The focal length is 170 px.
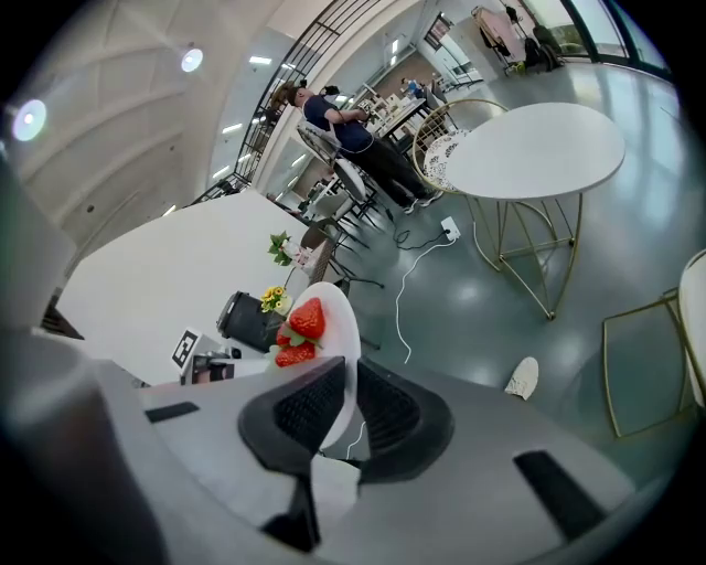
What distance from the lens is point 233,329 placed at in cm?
154.9

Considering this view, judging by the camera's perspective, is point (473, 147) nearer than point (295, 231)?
Yes

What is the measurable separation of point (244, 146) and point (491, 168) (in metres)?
6.494

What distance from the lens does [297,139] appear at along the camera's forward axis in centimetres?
361.8

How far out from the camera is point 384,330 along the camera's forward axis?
1201mm

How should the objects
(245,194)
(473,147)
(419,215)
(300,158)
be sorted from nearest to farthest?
(473,147) → (419,215) → (245,194) → (300,158)

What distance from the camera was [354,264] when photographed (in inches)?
82.70

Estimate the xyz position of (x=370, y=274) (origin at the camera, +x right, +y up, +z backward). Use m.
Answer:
(0.176, 0.049, -1.721)

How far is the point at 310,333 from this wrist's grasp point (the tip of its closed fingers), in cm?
4.8

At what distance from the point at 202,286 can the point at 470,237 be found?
9.856 feet

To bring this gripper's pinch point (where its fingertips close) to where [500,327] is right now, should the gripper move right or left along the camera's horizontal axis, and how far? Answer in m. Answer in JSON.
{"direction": "right", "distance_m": 0.700}

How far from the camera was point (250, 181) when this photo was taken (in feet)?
15.585

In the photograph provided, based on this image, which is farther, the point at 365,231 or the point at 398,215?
the point at 365,231

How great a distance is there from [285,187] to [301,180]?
758 millimetres

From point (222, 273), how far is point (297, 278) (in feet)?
4.886

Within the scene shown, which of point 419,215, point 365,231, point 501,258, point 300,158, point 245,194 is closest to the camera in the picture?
point 501,258

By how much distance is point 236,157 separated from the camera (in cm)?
406.5

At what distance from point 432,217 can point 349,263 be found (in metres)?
1.219

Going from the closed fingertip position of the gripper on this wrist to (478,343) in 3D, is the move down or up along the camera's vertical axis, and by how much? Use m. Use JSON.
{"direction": "down", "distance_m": 0.262}

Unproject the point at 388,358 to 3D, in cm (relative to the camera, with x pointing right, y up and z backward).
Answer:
(24.0, -53.1, -104.6)

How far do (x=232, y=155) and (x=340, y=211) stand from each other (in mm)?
5050

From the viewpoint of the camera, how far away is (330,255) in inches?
45.69

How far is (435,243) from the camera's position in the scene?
3.982ft

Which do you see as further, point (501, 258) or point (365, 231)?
point (365, 231)

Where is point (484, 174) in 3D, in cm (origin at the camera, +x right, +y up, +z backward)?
(31.4, 24.8, -29.8)

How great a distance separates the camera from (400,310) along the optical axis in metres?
1.173

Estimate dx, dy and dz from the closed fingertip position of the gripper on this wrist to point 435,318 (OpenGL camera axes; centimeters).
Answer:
(50.1, -18.5, -82.7)
